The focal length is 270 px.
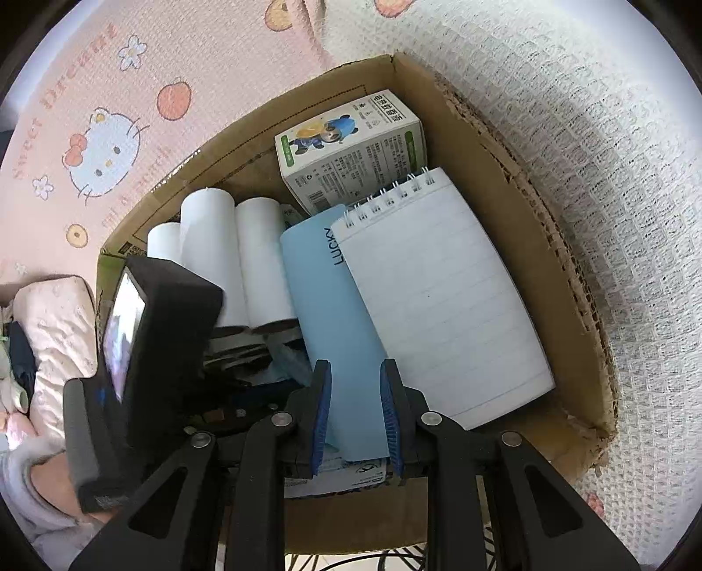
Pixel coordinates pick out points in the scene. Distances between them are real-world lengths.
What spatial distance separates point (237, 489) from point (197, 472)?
1.5 centimetres

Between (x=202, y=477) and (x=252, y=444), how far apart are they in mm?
19

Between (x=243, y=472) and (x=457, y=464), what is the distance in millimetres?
56

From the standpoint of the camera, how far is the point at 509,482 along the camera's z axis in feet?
0.162

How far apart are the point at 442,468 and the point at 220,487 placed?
2.53 inches

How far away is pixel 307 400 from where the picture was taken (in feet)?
0.297

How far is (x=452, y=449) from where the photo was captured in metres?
0.064

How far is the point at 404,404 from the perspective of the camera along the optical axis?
0.289 feet

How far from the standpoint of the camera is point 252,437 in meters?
0.067

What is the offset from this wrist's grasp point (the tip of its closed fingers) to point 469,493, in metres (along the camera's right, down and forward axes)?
(0.027, 0.012, -0.082)

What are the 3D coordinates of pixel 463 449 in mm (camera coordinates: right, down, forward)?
(32, 45, 64)

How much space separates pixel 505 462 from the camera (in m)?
0.056

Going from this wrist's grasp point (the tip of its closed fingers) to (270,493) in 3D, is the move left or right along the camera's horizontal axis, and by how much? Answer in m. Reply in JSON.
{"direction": "left", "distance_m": 0.020}

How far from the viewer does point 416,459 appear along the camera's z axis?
6.7 cm

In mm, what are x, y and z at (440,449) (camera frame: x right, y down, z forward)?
(25, 45, 65)

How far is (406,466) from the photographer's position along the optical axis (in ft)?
0.215

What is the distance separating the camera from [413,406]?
8.9 cm

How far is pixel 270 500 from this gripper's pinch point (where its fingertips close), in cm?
8.6

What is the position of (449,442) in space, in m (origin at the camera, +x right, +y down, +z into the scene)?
(0.029, 0.044, 0.067)

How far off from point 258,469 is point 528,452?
0.077 m
